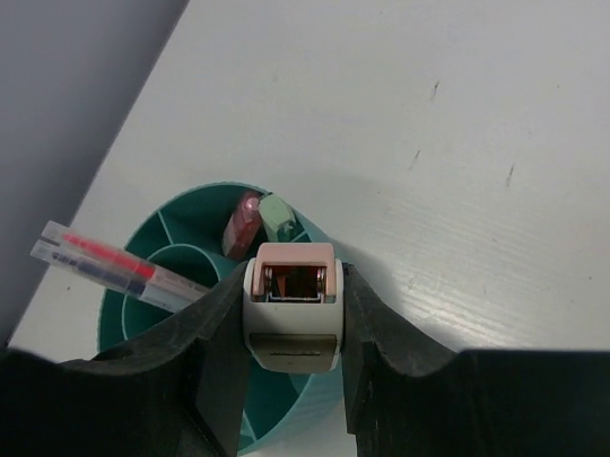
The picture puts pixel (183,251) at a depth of 23 cm.
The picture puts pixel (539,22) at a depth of 30 cm.
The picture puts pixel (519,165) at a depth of 28 cm.
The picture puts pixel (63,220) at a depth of 48 cm.
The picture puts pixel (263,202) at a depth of 23 cm.
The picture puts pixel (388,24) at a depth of 36 cm.
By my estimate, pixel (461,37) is 33 cm from the camera.
